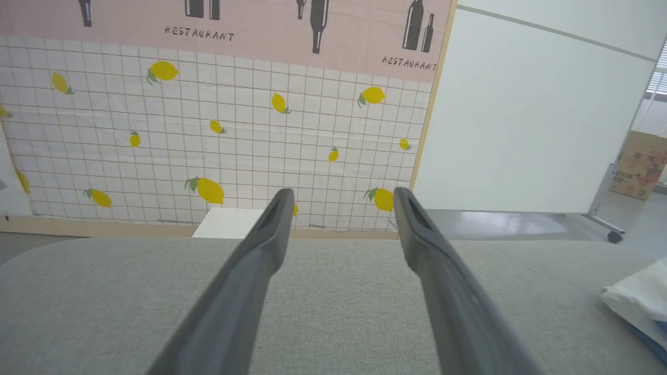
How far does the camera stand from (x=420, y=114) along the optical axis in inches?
32.81

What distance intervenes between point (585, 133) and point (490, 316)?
160.8cm

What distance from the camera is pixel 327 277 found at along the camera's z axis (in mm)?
311

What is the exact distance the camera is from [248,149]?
0.806 m

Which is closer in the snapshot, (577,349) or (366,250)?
(577,349)

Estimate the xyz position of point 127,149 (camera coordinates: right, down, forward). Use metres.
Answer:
(-0.613, -0.085, 0.758)

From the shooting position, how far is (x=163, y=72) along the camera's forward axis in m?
0.693

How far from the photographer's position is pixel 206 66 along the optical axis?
27.69 inches

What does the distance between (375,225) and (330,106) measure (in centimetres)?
46.8

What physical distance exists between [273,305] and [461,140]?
1068 millimetres

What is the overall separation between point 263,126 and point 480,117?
0.876 meters

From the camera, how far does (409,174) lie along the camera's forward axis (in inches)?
35.60

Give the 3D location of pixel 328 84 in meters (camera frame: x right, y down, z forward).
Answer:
(-0.009, -0.278, 0.766)

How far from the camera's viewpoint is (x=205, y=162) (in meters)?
0.803

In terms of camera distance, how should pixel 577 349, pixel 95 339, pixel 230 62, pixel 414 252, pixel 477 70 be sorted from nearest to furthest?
pixel 414 252, pixel 95 339, pixel 577 349, pixel 230 62, pixel 477 70

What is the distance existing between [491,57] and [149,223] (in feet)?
4.568

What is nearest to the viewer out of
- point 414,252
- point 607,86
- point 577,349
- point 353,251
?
point 414,252

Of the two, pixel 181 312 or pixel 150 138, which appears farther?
pixel 150 138

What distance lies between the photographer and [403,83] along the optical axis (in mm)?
792

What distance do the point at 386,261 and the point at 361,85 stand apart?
22.92 inches

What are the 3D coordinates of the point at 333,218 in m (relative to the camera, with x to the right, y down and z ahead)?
(0.006, 0.149, 0.935)

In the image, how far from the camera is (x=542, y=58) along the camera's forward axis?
1.002 m

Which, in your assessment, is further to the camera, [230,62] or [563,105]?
[563,105]
